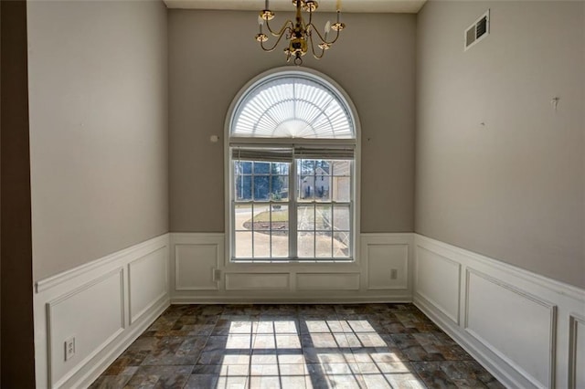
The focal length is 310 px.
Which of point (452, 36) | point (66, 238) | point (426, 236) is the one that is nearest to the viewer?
point (66, 238)

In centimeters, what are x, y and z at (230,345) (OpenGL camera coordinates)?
(-55, -136, -274)

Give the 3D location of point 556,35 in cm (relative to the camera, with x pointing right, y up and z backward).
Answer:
(157, 95, -182)

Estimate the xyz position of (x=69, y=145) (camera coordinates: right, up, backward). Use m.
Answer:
(-1.45, 0.32, -1.98)

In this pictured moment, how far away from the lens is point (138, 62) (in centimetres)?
291

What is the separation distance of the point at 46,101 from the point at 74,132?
269 millimetres

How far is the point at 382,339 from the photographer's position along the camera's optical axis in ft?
9.39

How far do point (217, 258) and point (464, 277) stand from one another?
263cm

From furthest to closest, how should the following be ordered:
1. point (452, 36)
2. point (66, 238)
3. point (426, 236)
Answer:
point (426, 236)
point (452, 36)
point (66, 238)

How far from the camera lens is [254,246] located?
377 centimetres

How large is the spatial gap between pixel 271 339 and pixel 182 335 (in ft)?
2.84

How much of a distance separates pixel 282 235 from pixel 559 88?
113 inches

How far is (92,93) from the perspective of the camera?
87.7 inches

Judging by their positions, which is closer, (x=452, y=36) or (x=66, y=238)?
(x=66, y=238)

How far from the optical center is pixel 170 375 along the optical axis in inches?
91.0

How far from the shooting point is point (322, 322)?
10.5 ft

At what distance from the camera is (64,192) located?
195cm

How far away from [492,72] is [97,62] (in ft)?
9.86

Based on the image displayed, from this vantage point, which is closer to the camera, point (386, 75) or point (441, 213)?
point (441, 213)

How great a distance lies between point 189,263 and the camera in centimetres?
368

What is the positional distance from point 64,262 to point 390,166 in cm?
328

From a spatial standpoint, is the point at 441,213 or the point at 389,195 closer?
the point at 441,213

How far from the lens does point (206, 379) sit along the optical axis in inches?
89.2
